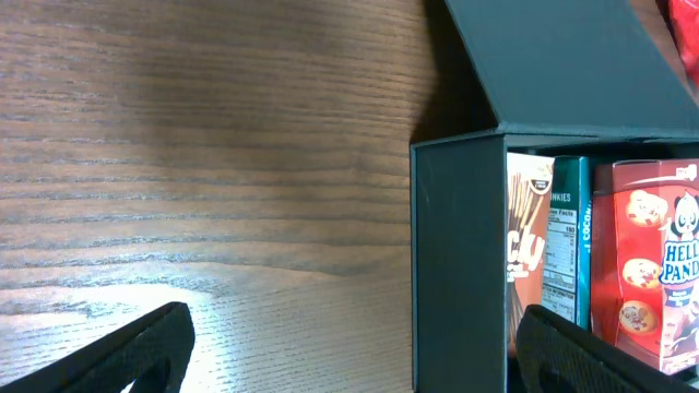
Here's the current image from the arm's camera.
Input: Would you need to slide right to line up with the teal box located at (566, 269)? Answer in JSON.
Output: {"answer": true}
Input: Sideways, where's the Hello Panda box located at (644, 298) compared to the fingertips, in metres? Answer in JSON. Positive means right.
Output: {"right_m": 0.186}
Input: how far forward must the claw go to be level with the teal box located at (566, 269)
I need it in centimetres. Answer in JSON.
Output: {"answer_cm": 13.9}
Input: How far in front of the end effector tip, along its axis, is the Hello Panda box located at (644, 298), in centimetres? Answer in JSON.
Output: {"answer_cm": 10.1}
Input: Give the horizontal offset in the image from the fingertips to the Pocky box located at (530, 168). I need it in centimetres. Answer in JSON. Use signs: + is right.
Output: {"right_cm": 12.3}
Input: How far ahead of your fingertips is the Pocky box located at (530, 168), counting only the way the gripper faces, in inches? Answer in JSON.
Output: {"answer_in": 6.2}
